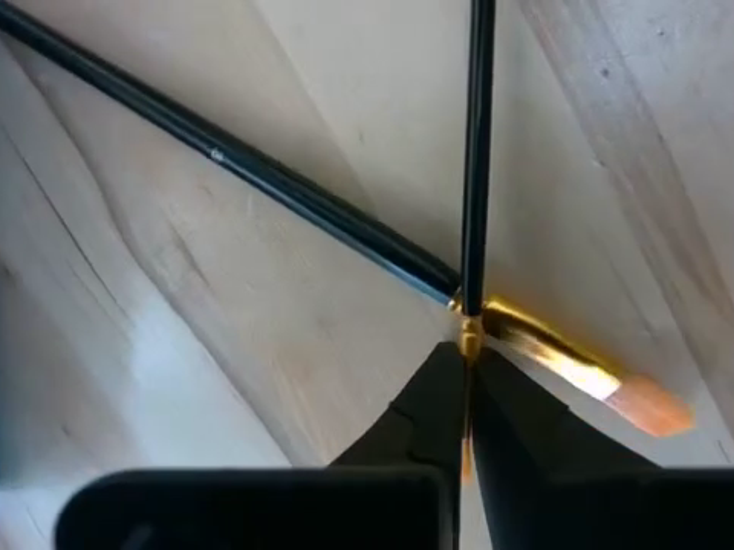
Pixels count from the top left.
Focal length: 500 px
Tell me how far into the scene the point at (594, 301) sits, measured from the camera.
The camera is 3.7 in from the point at (594, 301).

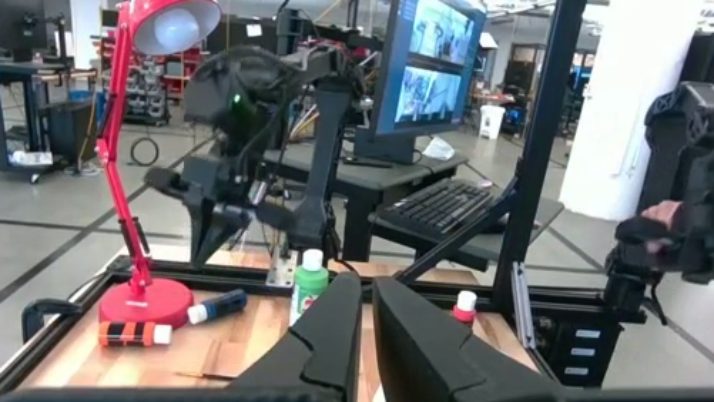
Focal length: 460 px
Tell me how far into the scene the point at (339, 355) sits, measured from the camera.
The camera is 2.6 in from the point at (339, 355).

